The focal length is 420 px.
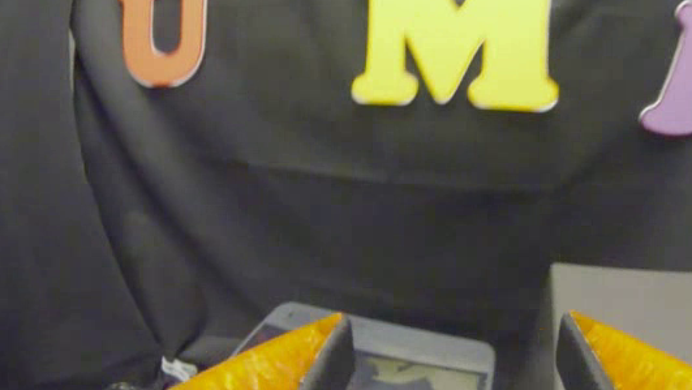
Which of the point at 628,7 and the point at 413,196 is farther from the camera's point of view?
the point at 413,196

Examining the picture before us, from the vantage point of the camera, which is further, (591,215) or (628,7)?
(591,215)

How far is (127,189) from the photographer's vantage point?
1029 millimetres

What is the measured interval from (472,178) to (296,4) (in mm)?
472

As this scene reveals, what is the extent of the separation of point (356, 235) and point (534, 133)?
17.11 inches

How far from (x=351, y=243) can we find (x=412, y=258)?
5.30 inches

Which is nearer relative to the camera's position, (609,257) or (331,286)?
(609,257)

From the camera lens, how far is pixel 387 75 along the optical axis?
0.64 metres

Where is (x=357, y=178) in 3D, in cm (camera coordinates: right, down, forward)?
(2.2, -3.7, 80.2)

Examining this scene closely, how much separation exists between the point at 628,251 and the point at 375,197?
1.636ft

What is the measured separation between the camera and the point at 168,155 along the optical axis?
0.96 metres

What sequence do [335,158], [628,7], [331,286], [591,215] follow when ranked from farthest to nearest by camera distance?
1. [331,286]
2. [335,158]
3. [591,215]
4. [628,7]

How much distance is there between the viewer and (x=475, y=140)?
26.60 inches

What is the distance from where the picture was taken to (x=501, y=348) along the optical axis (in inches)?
36.81

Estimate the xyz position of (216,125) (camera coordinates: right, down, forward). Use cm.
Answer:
(-28.3, -15.8, 85.9)

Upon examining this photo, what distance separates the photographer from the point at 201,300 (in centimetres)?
121.1

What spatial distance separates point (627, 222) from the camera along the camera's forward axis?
0.62 meters

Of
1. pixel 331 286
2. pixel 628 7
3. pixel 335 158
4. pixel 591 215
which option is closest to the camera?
pixel 628 7

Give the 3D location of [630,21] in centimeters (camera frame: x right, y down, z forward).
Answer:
(39.8, -29.2, 45.6)

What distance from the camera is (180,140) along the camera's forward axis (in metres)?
0.93

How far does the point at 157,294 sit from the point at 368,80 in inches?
39.13

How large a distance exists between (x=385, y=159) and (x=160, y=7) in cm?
63.0

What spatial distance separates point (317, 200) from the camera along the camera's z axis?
34.09 inches
